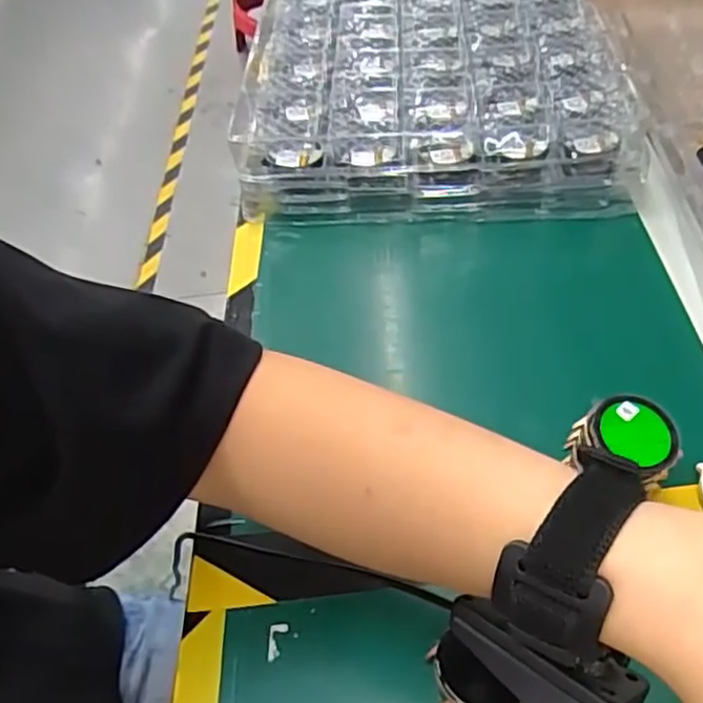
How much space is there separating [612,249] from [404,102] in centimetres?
19.9

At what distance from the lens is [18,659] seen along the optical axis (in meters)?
0.419

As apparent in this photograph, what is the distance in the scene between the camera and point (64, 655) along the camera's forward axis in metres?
0.435

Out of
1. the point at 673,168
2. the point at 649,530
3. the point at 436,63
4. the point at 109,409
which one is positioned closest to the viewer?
the point at 649,530

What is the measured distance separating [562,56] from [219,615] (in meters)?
0.522

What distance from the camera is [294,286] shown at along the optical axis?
566 millimetres

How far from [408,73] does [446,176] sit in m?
0.137

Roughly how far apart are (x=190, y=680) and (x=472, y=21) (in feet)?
2.004

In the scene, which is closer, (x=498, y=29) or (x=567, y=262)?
(x=567, y=262)

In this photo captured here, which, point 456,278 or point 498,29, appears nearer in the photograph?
point 456,278

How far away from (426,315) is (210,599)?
32.5cm

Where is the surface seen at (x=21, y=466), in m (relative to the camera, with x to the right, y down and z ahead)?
(-0.113, 0.042, 0.257)

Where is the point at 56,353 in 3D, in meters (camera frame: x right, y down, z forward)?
(-0.092, 0.003, 0.239)

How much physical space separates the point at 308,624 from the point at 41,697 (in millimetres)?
197

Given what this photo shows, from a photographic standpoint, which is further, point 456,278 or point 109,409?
point 456,278

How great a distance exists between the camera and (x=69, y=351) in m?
0.241

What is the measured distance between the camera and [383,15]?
0.676 meters

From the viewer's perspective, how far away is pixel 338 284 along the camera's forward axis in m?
0.571

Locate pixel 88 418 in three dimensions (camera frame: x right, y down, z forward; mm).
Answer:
(-84, 24, 240)

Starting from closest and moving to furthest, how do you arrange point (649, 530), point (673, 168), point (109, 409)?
point (649, 530), point (109, 409), point (673, 168)

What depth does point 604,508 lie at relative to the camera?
19.4 cm

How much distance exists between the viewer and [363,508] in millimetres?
235

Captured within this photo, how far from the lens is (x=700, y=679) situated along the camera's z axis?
163 mm
